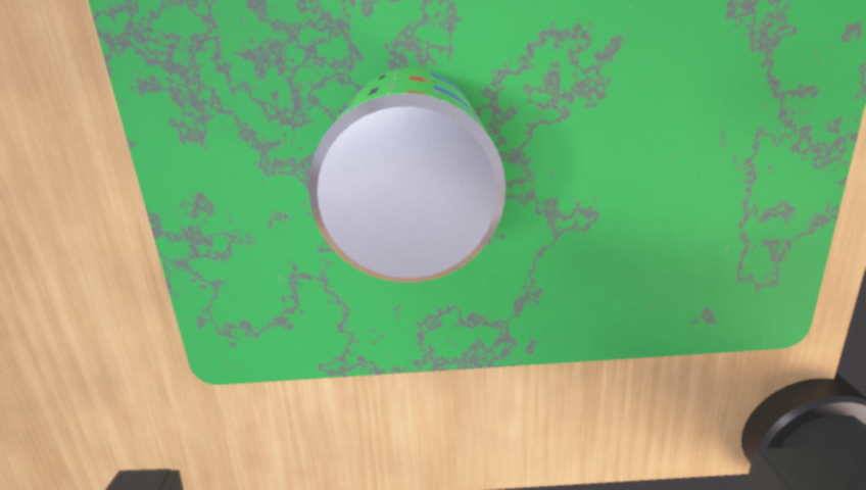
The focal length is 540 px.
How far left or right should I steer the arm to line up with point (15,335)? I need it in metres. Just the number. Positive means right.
-0.261
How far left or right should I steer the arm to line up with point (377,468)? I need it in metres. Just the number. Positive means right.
-0.036
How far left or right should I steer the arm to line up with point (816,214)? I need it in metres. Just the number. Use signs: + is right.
0.235
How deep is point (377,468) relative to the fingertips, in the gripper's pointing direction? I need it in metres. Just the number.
0.240
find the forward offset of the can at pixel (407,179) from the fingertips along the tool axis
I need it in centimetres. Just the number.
12.6
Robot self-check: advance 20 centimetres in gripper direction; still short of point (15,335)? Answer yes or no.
Yes.
